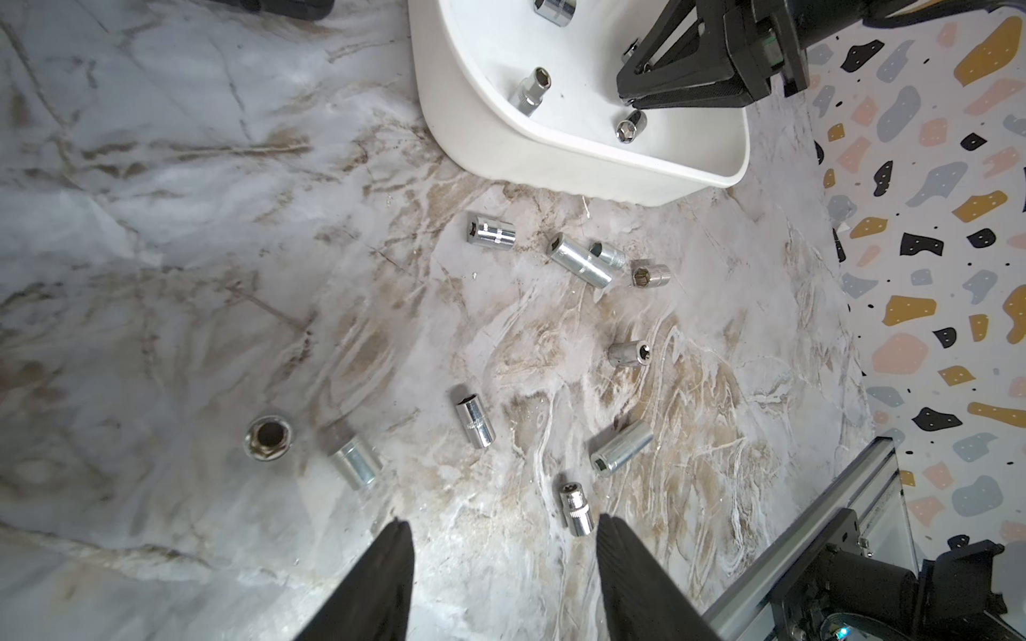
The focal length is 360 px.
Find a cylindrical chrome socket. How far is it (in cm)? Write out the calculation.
Position in the image: (632, 439)
Edges: (595, 470), (650, 426)
Size in pixels = √((650 − 595)² + (470 − 426)²) = 70 px
Real size ≈ 4.9 cm
Distance from the camera = focal length × real size / size in pixels = 360 × 4.9 / 70 = 25.2 cm
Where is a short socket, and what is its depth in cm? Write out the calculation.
Position in the image: (628, 354)
Edges: (608, 358), (651, 352)
Size in pixels = √((651 − 608)² + (358 − 352)²) = 43 px
Real size ≈ 2.9 cm
Distance from the camera = focal length × real size / size in pixels = 360 × 2.9 / 43 = 24.3 cm
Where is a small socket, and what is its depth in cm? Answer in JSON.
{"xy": [653, 274], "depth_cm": 27.4}
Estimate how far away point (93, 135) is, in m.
0.135
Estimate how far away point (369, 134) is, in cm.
18.9
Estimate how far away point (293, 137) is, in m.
0.170
